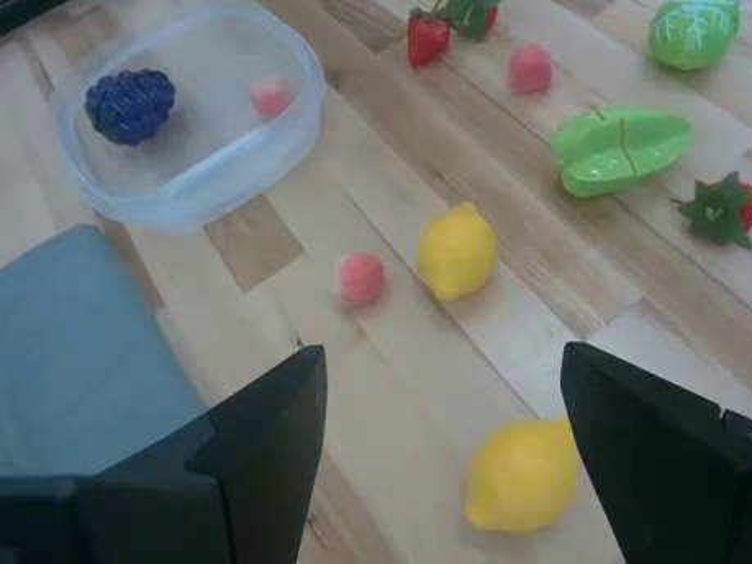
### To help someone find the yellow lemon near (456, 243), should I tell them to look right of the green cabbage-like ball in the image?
no

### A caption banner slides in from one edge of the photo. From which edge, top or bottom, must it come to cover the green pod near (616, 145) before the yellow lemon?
top

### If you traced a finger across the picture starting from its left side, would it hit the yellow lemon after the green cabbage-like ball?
no

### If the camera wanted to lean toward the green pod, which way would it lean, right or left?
right

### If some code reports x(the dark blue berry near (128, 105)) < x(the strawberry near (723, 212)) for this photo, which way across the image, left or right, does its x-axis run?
right

